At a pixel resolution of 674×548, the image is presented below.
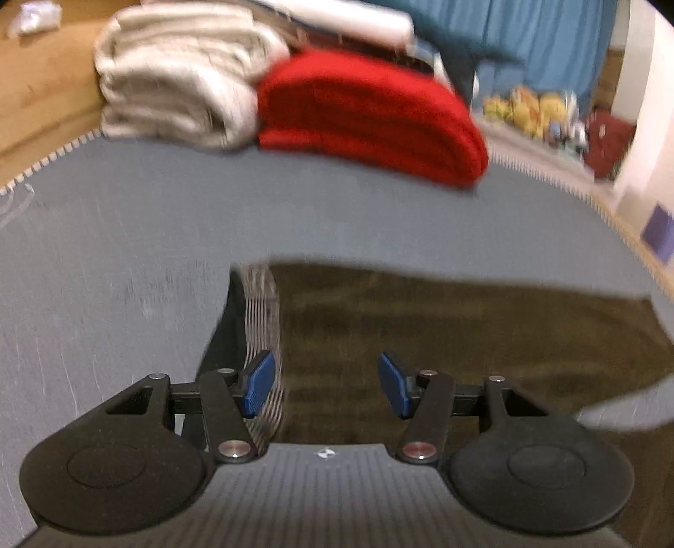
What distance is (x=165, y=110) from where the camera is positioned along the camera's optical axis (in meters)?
0.683

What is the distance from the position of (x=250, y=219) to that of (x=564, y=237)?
809 millimetres

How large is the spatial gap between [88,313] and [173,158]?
20.80 inches

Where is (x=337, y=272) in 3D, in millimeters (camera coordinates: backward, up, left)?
(-374, 10, -4)

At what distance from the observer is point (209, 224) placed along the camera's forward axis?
1.478ft

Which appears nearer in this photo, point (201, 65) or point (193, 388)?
point (193, 388)

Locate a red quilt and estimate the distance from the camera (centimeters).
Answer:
(371, 118), 66.4 centimeters

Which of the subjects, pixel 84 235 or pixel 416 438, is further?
pixel 84 235

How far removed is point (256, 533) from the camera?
0.037 metres

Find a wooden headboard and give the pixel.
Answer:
[46, 76]

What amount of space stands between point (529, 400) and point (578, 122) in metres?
1.972

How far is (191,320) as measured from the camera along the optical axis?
0.994 feet

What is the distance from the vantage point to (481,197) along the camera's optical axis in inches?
30.25

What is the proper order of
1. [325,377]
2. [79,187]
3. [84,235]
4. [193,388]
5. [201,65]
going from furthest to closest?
[201,65] > [79,187] > [84,235] > [325,377] > [193,388]

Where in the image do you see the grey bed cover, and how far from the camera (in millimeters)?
(127, 236), 394 millimeters

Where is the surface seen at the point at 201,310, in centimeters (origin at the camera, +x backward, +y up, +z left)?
(-31.5, -3.4, 14.5)

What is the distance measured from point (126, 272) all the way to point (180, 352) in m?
0.158

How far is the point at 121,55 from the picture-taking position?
1.954 ft

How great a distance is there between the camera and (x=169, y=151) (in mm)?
693

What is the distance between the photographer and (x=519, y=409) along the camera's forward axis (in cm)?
7.4
